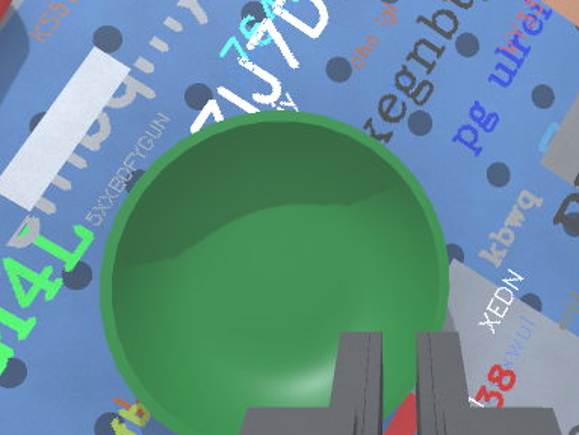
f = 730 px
Q: what depth is point 186,277 at
A: Roughly 217mm.
Q: Where along the depth axis is point 460,68, counting from the camera?
A: Roughly 229mm.
Q: Camera-to-bowl at pixel 266,271 range?
A: Roughly 219mm.
Q: Distance from the bowl at pixel 266,271 to point 498,73?
A: Roughly 98mm.
Q: If I'm looking through this camera, how far away is point 170,224?
A: Roughly 212mm.
Q: Point 238,269 is how far from the camera?
A: Roughly 219mm.
Q: How far is point 498,73 from where the picture was taken?
A: Roughly 230mm.
